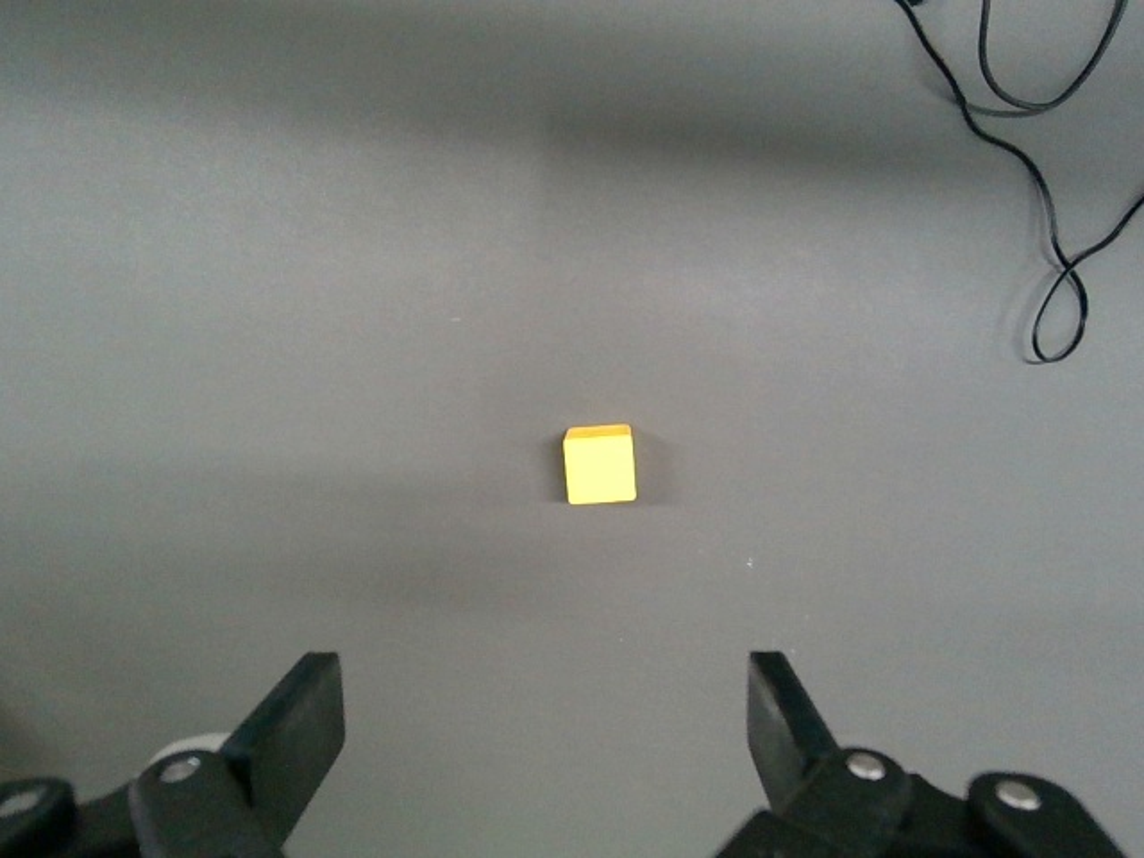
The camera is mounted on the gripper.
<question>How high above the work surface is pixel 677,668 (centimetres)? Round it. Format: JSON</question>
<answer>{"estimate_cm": 0}</answer>
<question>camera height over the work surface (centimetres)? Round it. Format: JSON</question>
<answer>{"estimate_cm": 55}</answer>
